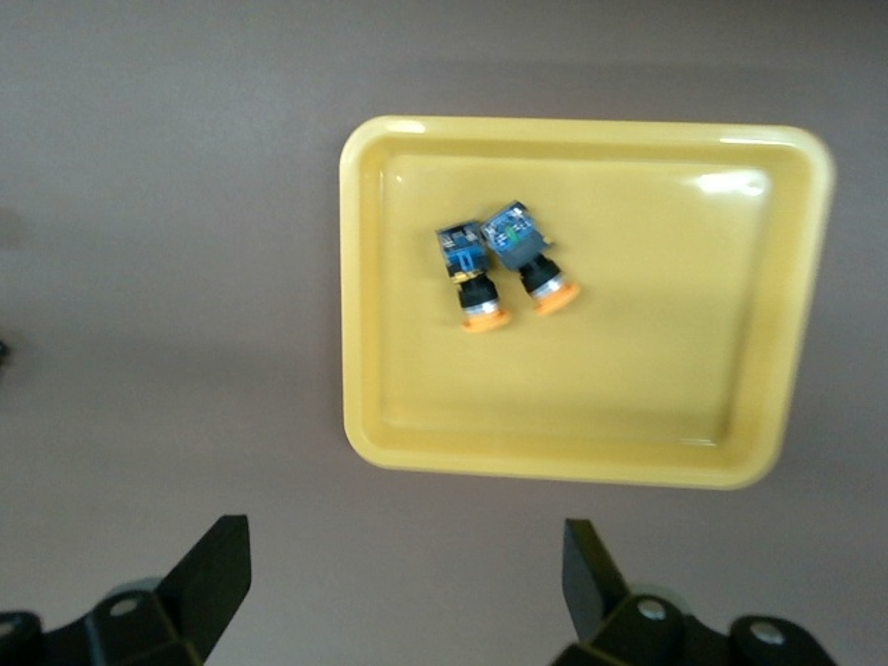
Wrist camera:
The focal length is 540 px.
More than 80 centimeters wide: is that true of the yellow tray at (555,465)?
A) No
B) Yes

A)

the depth at the yellow tray at (555,465)?
A) 42.5 centimeters
B) 20.1 centimeters
C) 90.0 centimeters
D) 9.5 centimeters

A)

